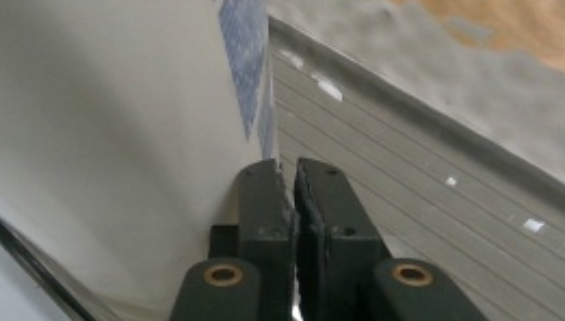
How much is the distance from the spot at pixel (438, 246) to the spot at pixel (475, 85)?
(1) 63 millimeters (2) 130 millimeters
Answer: 1
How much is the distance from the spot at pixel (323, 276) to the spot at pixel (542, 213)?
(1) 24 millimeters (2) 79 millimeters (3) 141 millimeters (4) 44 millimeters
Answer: 3
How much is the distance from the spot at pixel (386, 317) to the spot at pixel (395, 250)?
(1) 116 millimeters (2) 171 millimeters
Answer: 1
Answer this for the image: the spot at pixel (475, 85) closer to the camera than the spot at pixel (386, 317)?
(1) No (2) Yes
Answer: 1
